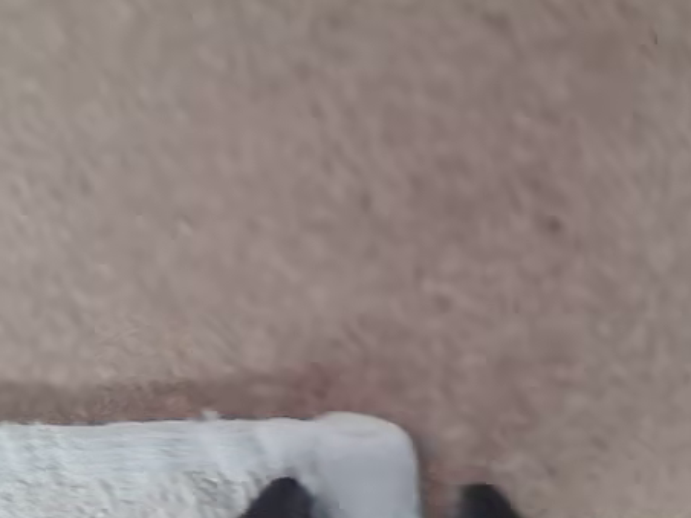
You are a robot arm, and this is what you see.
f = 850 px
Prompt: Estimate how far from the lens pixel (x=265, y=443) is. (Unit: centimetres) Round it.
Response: Around 10 cm.

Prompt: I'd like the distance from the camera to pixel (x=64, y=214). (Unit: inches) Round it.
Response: Pixel (x=64, y=214) sits about 4 in away.

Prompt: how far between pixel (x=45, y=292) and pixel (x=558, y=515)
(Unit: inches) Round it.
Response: The distance is about 3 in.

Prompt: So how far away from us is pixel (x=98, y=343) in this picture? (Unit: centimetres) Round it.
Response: Roughly 11 cm.

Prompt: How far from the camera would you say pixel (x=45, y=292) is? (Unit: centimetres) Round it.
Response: Looks like 11 cm.

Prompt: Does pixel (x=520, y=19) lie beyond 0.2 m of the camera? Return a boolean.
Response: false

